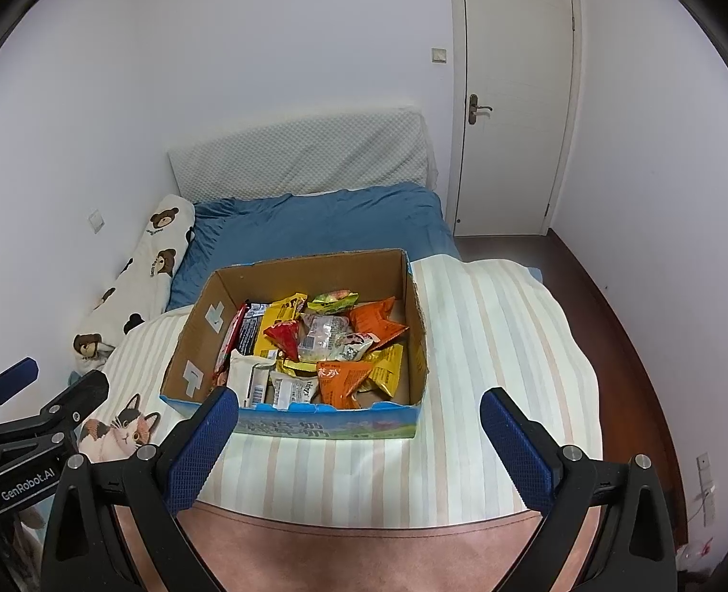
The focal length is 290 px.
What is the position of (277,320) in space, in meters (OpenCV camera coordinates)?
(-0.136, 0.038, 0.455)

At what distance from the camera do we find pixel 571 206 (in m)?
1.60

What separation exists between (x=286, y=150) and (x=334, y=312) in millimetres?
1347

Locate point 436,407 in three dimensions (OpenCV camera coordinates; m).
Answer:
(0.098, 0.148, 0.371)

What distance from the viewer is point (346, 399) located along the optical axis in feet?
1.13

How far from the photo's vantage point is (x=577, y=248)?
1643 mm

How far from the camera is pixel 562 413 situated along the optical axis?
315 mm

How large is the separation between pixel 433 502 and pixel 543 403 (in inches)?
7.71

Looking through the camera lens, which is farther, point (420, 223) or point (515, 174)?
point (515, 174)

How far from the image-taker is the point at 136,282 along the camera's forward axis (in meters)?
1.01

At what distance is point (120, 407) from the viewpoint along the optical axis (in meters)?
0.38

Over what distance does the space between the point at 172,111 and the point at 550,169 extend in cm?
243.6

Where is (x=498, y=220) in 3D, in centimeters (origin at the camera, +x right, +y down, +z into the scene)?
(94.4, -53.3, 188.5)

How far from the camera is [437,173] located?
5.415 ft

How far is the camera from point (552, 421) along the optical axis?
12.29 inches

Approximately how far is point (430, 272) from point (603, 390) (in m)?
1.24

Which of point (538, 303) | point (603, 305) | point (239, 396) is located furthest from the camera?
point (603, 305)

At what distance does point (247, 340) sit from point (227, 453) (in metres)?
0.18

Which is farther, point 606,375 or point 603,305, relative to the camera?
point 603,305

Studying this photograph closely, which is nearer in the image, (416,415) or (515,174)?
(416,415)

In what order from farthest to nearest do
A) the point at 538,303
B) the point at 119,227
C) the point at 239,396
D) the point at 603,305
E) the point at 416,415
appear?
the point at 603,305, the point at 119,227, the point at 538,303, the point at 239,396, the point at 416,415

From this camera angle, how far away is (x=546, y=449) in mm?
67

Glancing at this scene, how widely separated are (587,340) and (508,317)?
1.28m
